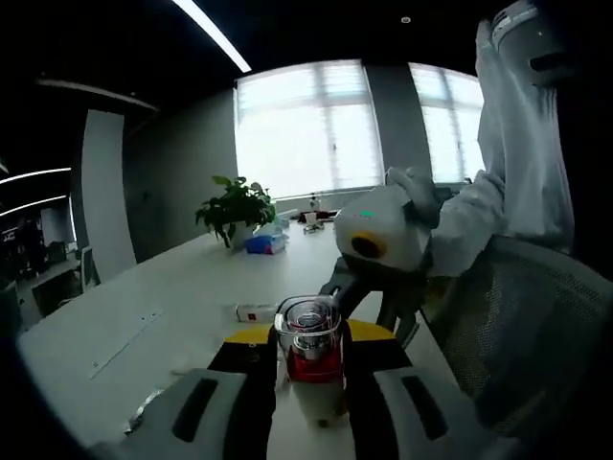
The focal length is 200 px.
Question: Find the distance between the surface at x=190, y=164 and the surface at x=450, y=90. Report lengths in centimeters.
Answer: 396

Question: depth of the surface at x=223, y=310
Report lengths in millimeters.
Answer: 362

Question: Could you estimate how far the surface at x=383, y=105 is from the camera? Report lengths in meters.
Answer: 2.08

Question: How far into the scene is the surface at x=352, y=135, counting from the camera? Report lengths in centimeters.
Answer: 227

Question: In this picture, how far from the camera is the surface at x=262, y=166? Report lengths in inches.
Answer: 96

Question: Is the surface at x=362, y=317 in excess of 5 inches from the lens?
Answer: yes

